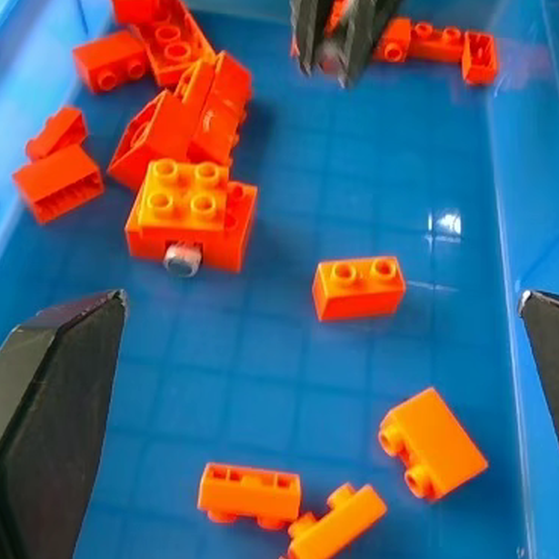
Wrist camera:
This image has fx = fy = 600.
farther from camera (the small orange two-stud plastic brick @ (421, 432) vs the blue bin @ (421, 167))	blue bin
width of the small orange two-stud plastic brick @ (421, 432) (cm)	2.1
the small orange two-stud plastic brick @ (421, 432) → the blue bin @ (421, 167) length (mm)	132
